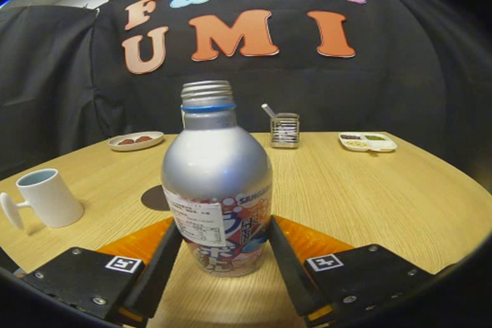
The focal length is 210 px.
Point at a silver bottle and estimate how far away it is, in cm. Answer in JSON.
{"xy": [216, 177], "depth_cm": 10.1}
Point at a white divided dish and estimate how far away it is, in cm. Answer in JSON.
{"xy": [367, 141], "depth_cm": 48.3}
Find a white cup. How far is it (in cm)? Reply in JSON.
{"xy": [51, 198], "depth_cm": 20.8}
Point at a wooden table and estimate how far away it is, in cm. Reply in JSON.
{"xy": [365, 196], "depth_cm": 25.6}
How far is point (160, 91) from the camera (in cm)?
96.3
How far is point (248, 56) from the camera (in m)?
0.771
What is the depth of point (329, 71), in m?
0.691
